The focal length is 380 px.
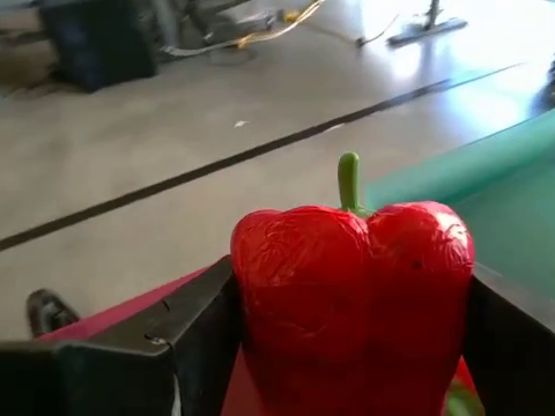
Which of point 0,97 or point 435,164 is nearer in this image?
point 435,164

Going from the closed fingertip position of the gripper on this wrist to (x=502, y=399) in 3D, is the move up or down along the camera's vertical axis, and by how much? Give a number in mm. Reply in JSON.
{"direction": "down", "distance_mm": 20}

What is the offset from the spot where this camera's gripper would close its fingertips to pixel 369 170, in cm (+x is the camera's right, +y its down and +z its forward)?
(38.5, -18.6, 151.2)

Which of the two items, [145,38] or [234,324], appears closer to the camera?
[234,324]

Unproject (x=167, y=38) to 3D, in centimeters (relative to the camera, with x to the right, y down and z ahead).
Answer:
(-74.1, -114.7, 261.6)

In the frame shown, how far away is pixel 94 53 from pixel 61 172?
86.5 cm

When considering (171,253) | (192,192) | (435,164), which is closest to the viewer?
(435,164)

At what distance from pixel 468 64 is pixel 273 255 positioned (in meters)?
2.56

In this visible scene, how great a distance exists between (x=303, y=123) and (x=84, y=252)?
3.740 feet

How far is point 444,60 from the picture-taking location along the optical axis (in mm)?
2237

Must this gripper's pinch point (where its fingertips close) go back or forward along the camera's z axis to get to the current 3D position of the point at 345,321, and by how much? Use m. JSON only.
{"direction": "back", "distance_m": 0.022}

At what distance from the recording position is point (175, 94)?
226.8 centimetres

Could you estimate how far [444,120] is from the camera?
1.81 metres

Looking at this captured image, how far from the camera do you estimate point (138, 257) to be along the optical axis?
143.2 cm

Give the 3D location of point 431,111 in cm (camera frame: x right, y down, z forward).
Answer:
(80.3, -50.3, 188.1)

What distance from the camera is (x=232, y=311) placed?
0.09 meters

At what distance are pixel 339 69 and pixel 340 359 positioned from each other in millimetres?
2395

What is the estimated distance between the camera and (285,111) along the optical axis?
6.621 ft

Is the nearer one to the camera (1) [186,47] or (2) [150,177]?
(2) [150,177]

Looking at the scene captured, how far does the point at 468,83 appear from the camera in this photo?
2029 millimetres

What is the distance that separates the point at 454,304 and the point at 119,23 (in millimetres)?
2590

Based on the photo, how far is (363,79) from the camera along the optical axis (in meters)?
2.18

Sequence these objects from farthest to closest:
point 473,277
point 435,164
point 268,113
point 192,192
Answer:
1. point 268,113
2. point 192,192
3. point 435,164
4. point 473,277

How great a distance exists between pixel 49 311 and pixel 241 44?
105.32 inches

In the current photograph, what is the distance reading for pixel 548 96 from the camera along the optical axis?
1866 millimetres

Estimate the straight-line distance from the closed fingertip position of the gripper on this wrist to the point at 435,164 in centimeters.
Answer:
22.7

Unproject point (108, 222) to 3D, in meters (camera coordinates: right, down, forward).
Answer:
(-0.680, 0.059, 1.579)
